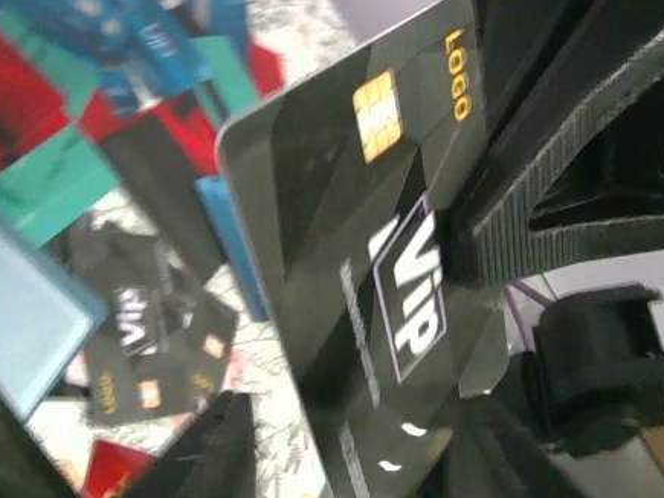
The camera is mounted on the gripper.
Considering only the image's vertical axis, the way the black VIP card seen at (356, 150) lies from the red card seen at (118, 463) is up.
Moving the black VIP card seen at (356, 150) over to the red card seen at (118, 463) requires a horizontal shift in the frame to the left.
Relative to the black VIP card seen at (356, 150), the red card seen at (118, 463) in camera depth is farther.
